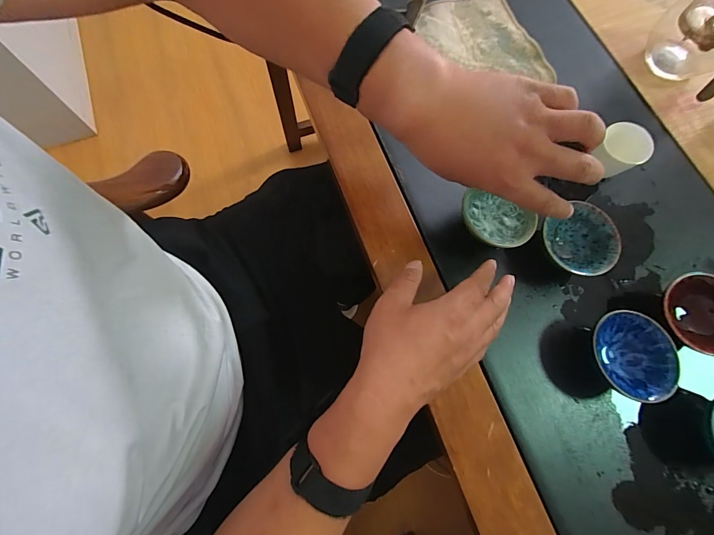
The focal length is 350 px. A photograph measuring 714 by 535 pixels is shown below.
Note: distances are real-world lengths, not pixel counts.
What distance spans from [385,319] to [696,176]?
454mm

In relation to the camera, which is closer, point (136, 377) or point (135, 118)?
point (136, 377)

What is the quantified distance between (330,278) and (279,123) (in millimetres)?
950

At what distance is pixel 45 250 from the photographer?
21.3 cm

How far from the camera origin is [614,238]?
377 millimetres

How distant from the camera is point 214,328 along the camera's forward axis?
352mm

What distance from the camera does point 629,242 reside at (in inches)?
16.27

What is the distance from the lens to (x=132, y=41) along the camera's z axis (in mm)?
1061

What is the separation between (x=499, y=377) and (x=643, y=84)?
17.68 inches

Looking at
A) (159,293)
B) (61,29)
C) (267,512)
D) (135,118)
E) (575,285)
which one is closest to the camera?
(267,512)

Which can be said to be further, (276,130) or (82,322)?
(276,130)

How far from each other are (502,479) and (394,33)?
0.385 meters

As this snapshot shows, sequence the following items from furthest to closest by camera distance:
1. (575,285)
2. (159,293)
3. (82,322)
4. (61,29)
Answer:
1. (61,29)
2. (575,285)
3. (159,293)
4. (82,322)

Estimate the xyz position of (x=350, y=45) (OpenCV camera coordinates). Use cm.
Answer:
(-0.5, -15.6, 24.3)

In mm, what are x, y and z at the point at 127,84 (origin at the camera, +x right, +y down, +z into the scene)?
(-767, -610, 1153)

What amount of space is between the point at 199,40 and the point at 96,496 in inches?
56.19

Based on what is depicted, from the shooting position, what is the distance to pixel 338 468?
254 millimetres

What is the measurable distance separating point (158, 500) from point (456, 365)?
0.947ft

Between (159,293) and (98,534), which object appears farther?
(159,293)

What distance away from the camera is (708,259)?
399 millimetres

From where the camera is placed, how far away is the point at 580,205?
39.1cm

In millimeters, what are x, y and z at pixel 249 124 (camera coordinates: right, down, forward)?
(-392, -521, 1256)

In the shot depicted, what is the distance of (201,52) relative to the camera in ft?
4.049
